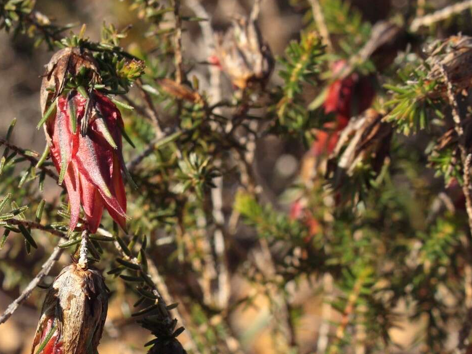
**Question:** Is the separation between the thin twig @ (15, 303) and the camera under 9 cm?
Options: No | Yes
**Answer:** No

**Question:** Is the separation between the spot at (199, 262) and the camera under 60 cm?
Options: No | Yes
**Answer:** Yes

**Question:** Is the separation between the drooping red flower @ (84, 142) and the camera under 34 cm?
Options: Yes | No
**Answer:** Yes

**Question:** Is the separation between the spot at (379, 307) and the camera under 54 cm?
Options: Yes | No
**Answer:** Yes

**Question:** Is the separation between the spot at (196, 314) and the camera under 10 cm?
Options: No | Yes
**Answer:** No

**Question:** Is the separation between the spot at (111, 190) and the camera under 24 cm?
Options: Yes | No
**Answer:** Yes

